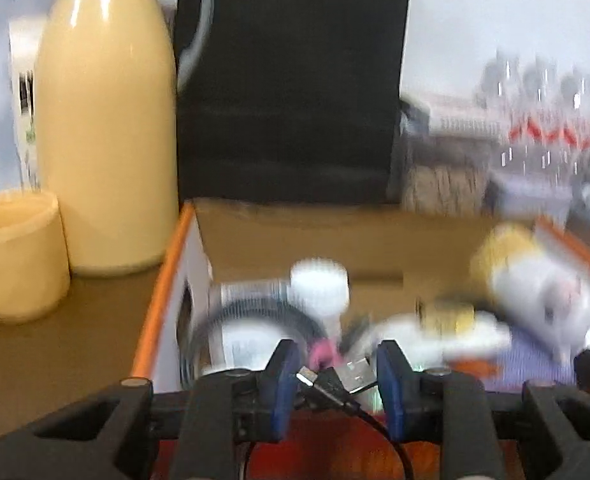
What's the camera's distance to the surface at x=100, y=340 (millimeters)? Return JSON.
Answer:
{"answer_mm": 324}
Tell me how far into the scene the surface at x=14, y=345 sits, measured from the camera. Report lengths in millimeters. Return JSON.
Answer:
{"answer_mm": 306}
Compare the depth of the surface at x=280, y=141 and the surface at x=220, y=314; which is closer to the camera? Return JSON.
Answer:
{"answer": "surface at x=220, y=314"}
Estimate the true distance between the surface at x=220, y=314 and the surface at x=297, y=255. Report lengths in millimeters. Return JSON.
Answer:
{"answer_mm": 133}
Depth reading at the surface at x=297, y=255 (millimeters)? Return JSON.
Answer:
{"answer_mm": 404}
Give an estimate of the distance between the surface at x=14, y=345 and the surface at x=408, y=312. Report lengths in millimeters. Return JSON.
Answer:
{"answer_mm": 313}
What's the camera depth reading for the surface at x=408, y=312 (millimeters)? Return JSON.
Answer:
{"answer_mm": 379}
